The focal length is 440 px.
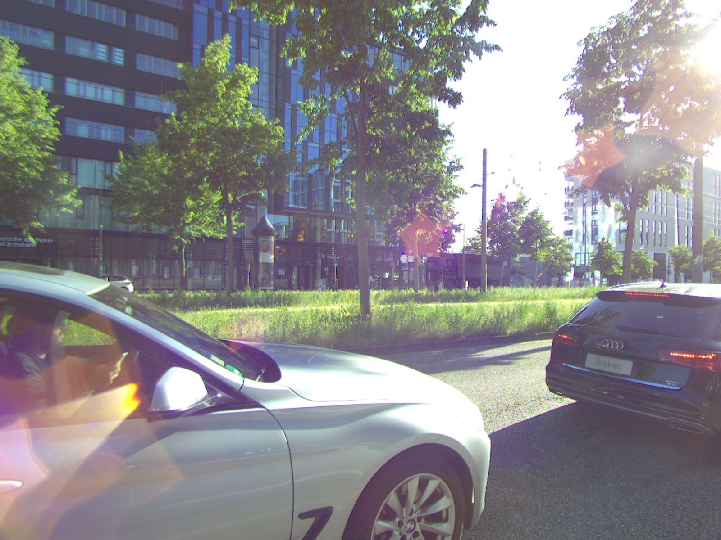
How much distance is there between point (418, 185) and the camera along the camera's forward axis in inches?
993

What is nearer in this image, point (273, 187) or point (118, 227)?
point (273, 187)

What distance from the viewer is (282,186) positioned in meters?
21.3

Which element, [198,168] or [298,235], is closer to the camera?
[198,168]

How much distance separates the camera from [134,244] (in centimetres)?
3971

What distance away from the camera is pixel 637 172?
542 inches

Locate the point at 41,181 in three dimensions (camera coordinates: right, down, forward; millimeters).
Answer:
(-17017, -4566, 23560)

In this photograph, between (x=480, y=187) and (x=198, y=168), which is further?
(x=480, y=187)

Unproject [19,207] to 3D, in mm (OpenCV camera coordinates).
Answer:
(-18663, -3303, 24131)

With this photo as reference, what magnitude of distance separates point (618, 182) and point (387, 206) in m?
13.0

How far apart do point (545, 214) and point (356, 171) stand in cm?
2329

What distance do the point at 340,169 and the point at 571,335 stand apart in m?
5.51

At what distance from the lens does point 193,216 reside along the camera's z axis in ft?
87.5

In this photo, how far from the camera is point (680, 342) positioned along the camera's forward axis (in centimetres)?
373

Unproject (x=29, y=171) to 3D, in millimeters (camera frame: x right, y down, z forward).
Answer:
(-20082, -5747, 26768)

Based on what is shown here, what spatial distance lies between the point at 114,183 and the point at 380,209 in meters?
16.6

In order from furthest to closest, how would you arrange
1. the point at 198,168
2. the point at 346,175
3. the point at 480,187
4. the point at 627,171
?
the point at 480,187 → the point at 198,168 → the point at 627,171 → the point at 346,175

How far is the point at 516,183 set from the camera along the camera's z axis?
43899mm

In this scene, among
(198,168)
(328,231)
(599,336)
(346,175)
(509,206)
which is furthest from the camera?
(328,231)

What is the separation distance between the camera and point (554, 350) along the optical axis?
486 centimetres

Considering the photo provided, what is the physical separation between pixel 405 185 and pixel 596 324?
1893cm

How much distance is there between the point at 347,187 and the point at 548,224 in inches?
891

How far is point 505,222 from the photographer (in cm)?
4206
